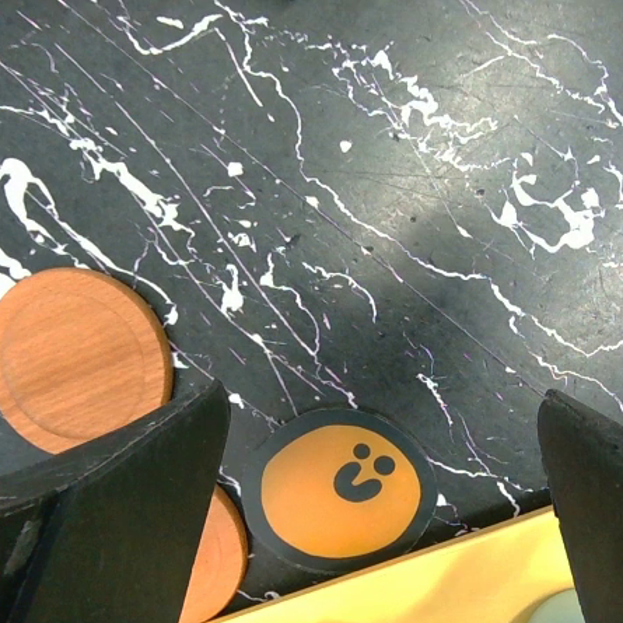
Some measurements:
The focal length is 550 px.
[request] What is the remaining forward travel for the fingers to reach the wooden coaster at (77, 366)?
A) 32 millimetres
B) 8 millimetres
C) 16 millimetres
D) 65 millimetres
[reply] D
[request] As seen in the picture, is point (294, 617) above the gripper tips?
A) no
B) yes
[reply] A
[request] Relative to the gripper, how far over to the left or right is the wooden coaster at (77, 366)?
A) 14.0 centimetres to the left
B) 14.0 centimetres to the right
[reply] A
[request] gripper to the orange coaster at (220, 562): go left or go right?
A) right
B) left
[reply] B
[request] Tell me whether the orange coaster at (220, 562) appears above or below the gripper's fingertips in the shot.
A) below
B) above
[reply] A
